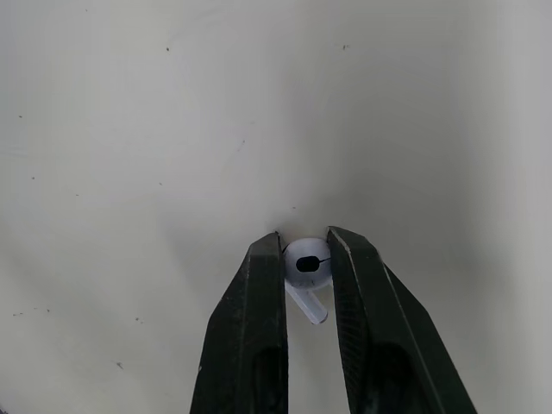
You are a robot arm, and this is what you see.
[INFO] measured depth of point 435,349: 6.0 centimetres
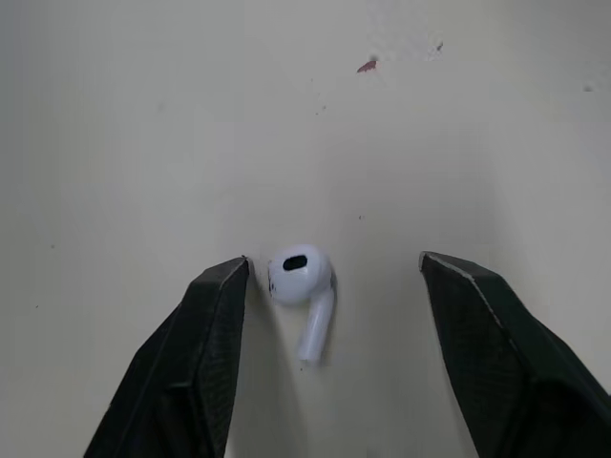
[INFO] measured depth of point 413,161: 10.7 centimetres
